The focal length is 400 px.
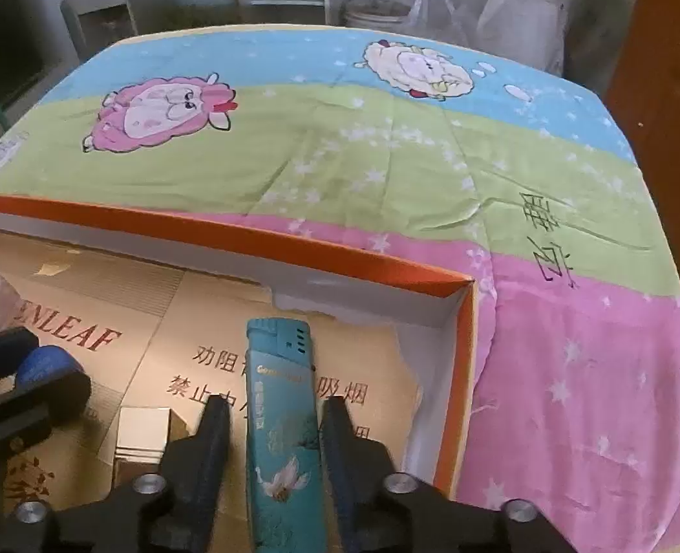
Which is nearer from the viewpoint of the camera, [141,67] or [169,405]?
[169,405]

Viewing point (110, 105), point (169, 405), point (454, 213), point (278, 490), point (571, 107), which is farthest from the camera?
point (571, 107)

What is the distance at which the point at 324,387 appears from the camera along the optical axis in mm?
132

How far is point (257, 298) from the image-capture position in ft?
0.501

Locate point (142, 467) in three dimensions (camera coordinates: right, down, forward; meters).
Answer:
(-0.056, 0.056, 0.096)

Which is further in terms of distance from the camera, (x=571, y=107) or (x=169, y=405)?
(x=571, y=107)

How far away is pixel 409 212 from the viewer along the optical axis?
0.189m

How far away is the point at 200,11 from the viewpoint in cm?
141.3

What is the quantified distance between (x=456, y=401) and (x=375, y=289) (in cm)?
4.8

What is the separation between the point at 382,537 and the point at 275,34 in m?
0.387

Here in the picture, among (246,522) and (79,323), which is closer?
(246,522)

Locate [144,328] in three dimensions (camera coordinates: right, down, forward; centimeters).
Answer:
(-7.7, 2.0, 14.3)

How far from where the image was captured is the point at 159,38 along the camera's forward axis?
0.347m

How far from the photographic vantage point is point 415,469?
0.376ft

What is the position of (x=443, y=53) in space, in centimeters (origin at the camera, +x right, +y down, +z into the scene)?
(9.9, -19.9, 31.1)

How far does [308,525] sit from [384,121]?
0.712 feet

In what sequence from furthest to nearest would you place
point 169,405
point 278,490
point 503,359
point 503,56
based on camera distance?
point 503,56
point 503,359
point 169,405
point 278,490

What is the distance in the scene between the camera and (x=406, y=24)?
0.878 m

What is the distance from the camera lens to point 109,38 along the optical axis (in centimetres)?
140.6

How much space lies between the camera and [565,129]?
254mm

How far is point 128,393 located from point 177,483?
0.219 ft

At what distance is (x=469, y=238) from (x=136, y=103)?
25.3 cm

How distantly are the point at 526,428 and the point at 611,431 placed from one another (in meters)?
0.045
